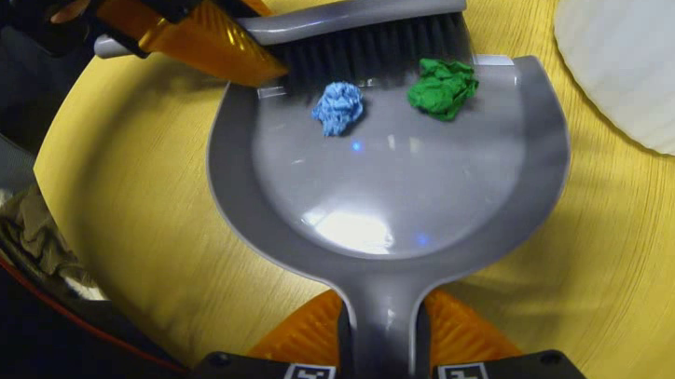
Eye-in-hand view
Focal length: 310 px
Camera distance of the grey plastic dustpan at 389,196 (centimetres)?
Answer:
17.1 cm.
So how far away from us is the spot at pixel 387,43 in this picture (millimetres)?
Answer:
Maybe 159 mm.
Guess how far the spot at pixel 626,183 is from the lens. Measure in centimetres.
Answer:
It's roughly 12.5 cm from the lens.
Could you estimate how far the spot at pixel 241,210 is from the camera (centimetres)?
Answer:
Roughly 16.1 cm.
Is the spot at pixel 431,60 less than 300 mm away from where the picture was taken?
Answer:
Yes.
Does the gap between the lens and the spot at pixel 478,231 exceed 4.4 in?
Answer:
Yes.
